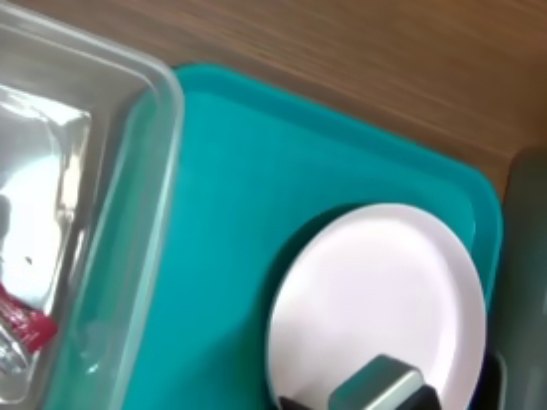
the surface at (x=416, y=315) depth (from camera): 48.0 cm
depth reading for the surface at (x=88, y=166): 35.8 cm
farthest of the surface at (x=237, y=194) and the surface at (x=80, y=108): the surface at (x=237, y=194)
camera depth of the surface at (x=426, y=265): 48.1 cm
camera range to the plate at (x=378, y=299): 46.5 cm
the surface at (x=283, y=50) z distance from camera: 42.8 cm
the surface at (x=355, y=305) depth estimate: 45.6 cm
